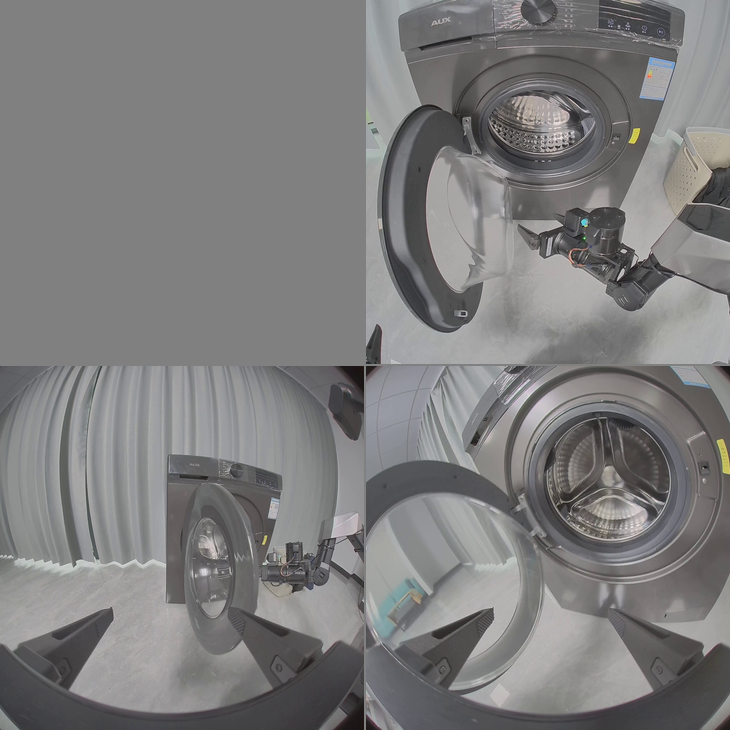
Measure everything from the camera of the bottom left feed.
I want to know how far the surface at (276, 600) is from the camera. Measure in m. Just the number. 0.820
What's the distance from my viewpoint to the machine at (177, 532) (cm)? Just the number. 56.6
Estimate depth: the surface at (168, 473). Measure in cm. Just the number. 45.4
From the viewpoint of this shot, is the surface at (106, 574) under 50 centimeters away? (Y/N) N
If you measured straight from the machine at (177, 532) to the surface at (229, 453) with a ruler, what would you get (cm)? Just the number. 87.9
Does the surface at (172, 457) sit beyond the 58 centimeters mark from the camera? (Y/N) N
